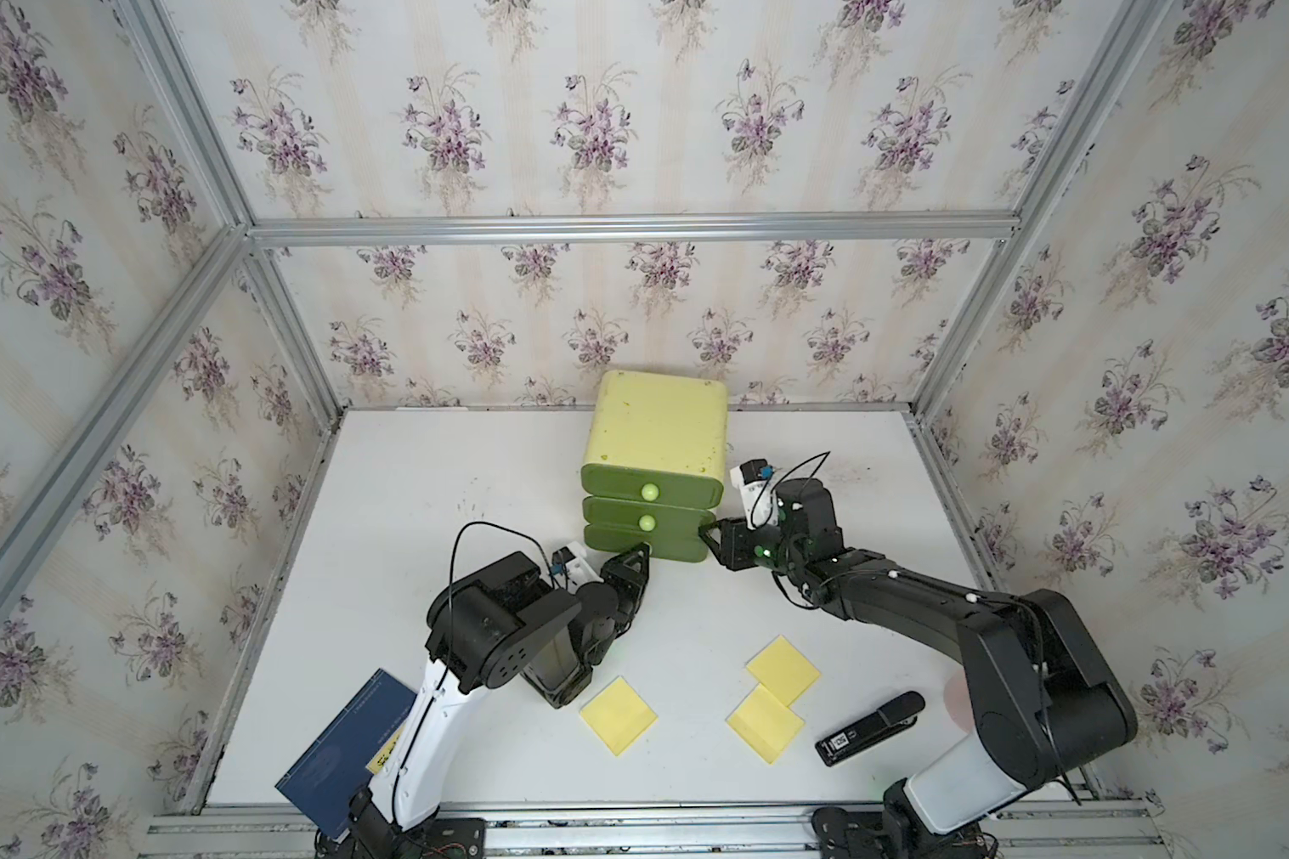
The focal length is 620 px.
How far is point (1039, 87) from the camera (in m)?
0.85
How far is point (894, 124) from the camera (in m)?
0.89
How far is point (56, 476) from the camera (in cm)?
62.3
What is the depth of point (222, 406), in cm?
93.5
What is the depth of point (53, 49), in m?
0.64
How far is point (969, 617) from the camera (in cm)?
49.8
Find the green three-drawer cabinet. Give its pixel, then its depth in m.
(656, 444), 0.883 m
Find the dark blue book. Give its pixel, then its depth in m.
(326, 779), 0.789 m
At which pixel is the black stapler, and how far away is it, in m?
(891, 719), 0.803 m
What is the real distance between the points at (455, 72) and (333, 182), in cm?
25.3
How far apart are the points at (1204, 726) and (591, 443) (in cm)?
80.9
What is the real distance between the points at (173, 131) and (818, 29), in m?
0.85
